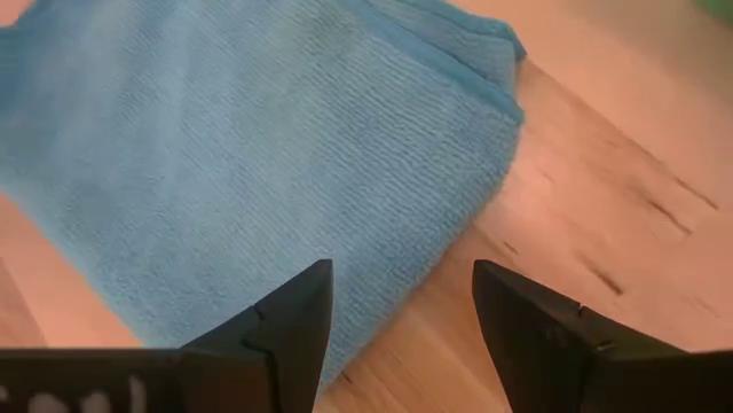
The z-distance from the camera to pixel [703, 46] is 11.6 centimetres.
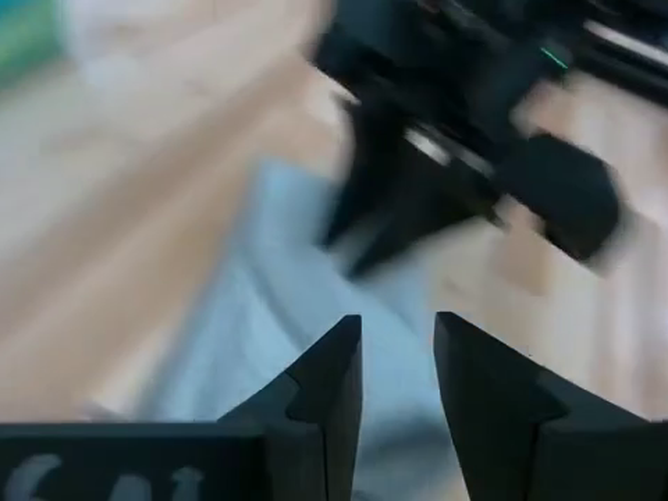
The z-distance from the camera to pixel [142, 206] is 25.8 centimetres.
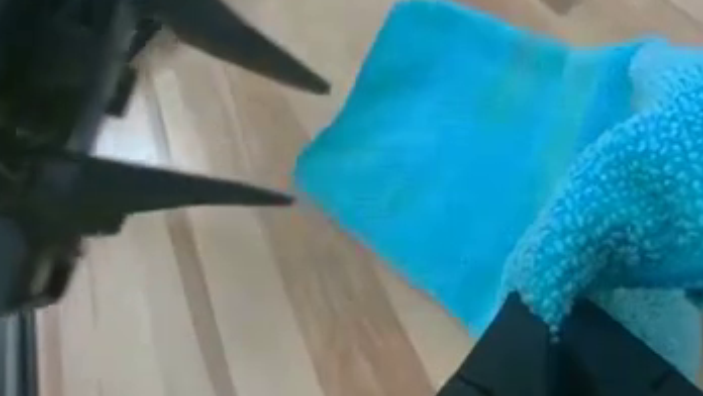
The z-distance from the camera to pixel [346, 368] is 27.7 centimetres.
